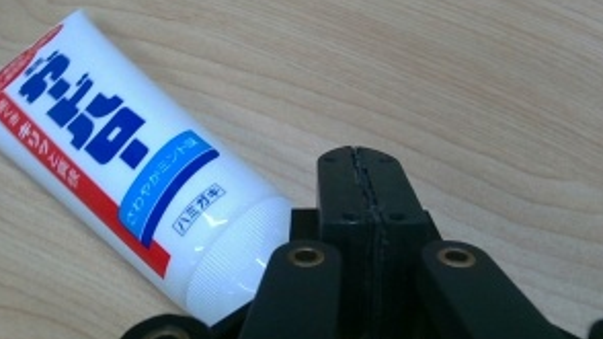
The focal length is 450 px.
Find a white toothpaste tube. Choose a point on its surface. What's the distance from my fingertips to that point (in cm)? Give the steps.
Where the fingertips would meet: pixel (352, 190), depth ≈ 11.2 cm
White toothpaste tube: pixel (72, 111), depth ≈ 14.3 cm
Forward = object depth - fingertip depth = 14.3 - 11.2 = 3.1 cm
Right of the fingertips ≈ -8.8 cm
Down from the fingertips ≈ -2.3 cm
Straight-line distance = sqrt(forward^2 + right^2 + down^2) = sqrt(3.1^2 + (-8.8)^2 + (-2.3)^2) = 9.6 cm
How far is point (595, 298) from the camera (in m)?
0.13
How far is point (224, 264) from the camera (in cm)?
10.3
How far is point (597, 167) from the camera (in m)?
0.15
